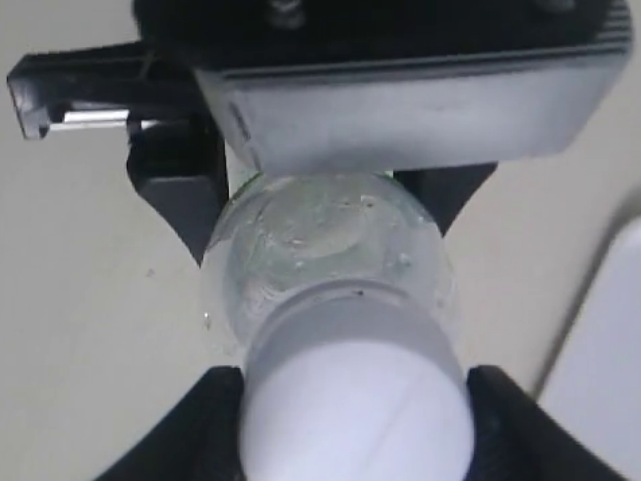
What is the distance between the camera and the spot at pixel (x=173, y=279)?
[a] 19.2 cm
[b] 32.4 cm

[b]

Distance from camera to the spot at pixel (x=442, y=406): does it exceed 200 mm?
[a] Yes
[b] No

[b]

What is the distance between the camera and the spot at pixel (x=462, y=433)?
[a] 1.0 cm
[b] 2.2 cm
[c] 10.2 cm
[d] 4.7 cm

[c]

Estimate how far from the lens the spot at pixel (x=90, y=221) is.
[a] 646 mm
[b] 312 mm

[b]

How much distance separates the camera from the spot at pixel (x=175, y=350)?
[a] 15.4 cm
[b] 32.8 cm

[b]

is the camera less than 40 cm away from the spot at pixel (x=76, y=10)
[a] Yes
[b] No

[a]

